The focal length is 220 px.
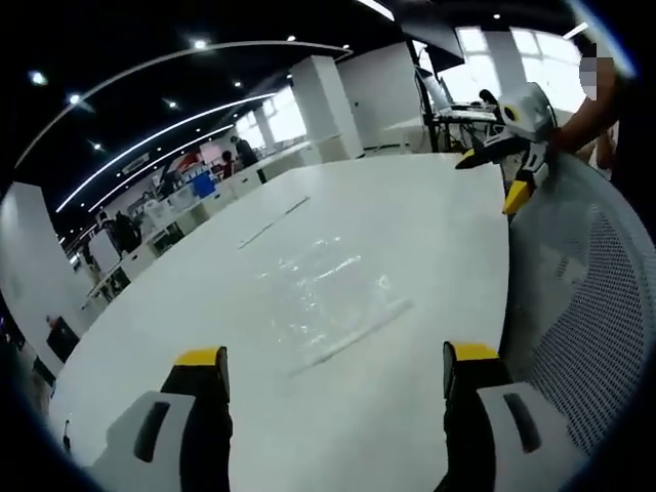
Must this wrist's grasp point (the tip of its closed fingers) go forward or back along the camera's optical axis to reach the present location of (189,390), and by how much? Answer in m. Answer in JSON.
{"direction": "back", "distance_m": 0.067}

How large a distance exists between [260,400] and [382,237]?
1.071 feet

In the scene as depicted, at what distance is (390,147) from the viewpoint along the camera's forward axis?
4429mm

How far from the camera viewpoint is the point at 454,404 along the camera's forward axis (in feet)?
0.20

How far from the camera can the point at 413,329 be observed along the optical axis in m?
0.22

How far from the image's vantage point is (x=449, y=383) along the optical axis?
74mm

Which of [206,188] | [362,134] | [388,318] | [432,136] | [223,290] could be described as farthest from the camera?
[362,134]

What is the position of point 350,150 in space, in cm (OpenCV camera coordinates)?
(33.5, -191.8, 407.1)

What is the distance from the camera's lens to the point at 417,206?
0.45 metres

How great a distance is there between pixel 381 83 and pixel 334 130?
5.190 feet

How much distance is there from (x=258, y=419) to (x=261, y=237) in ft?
1.52

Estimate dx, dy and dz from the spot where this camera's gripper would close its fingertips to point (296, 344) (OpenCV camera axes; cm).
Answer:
(-4.3, 7.4, 12.7)

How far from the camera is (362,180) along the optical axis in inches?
27.62

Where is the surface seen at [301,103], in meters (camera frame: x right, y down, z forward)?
(-0.658, -2.980, 3.808)

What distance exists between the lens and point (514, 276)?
0.757 feet

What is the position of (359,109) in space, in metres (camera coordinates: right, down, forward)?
(0.588, -3.102, 4.223)

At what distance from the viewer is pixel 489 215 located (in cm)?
33.6

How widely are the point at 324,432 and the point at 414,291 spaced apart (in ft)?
0.66

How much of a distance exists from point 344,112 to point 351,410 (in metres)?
4.62

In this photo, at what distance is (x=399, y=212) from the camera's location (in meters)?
0.45

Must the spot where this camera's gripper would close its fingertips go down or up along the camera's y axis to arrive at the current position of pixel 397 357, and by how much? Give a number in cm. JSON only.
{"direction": "down", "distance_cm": 6.6}

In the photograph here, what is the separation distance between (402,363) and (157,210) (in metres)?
2.29

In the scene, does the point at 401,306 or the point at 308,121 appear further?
the point at 308,121

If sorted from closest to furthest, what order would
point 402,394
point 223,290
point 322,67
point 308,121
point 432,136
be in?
1. point 402,394
2. point 223,290
3. point 432,136
4. point 322,67
5. point 308,121

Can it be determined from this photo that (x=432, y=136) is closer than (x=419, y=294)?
No

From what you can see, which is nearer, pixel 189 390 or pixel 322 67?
pixel 189 390

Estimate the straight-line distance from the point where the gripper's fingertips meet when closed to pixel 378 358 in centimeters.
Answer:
11.7
